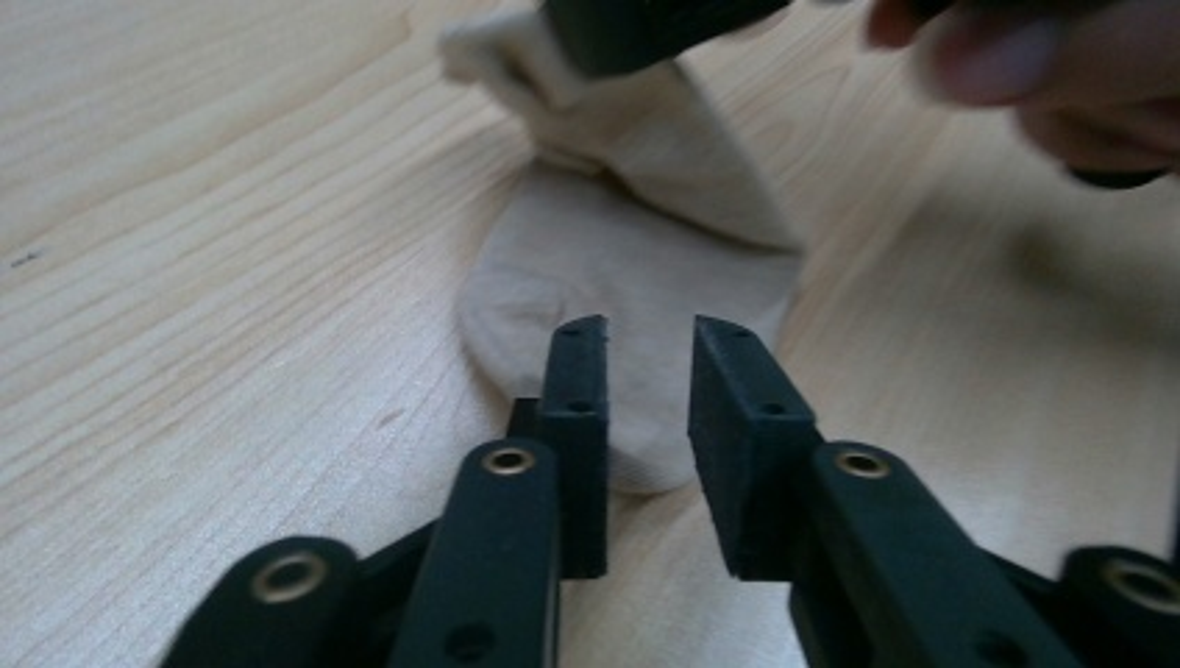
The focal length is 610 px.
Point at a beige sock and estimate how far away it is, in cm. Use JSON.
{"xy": [588, 254], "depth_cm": 16.0}
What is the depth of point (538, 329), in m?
0.137
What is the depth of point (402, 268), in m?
0.154
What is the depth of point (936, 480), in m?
0.140
